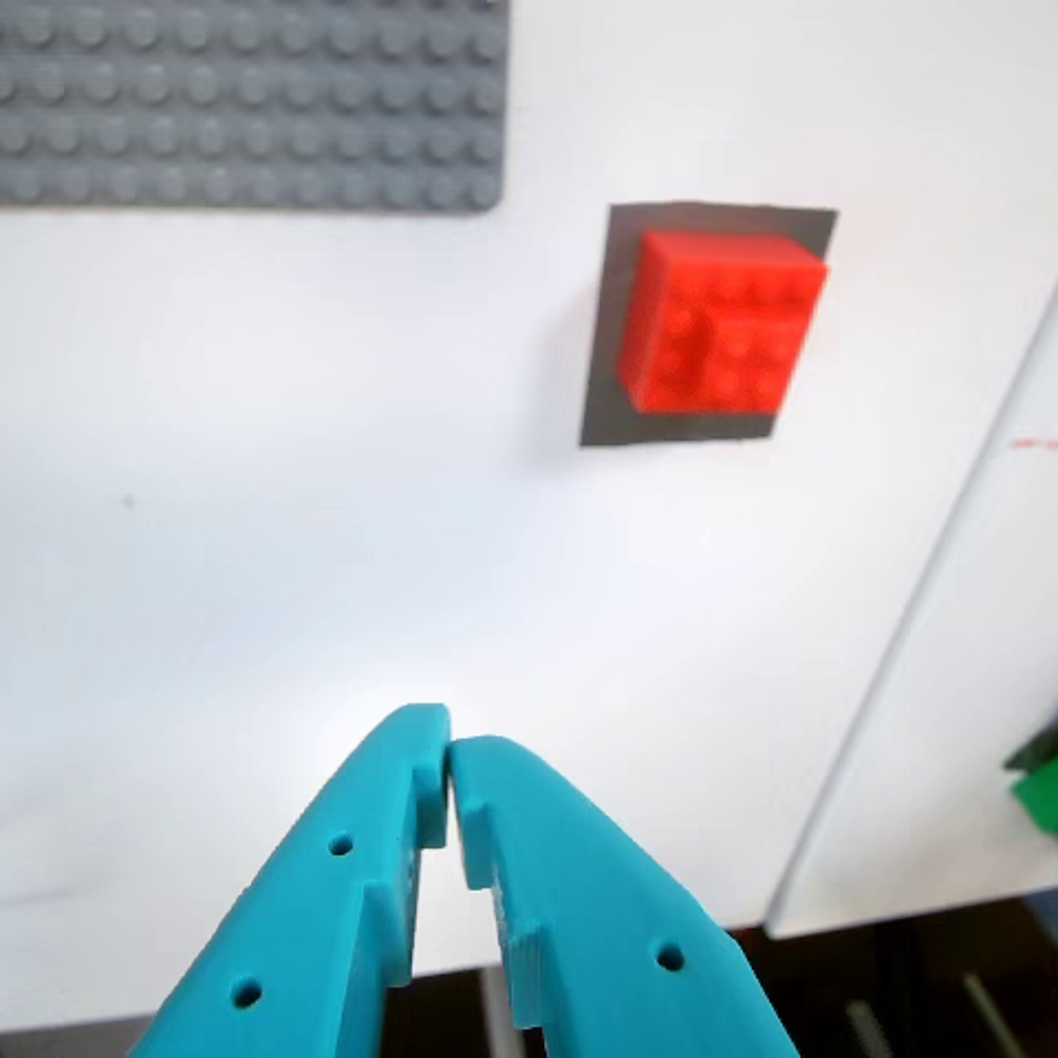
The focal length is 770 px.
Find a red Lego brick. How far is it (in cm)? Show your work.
Position in the image: (724, 303)
Edges: (629, 320), (807, 328)
Size in the image = √((807 - 629)² + (328 - 320)²) = 178 px
Real size ≈ 3.4 cm
Distance = focal length × real size / size in the image = 770 × 3.4 / 178 = 14.7 cm
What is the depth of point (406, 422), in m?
0.170
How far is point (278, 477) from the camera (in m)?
0.172
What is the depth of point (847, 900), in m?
0.336
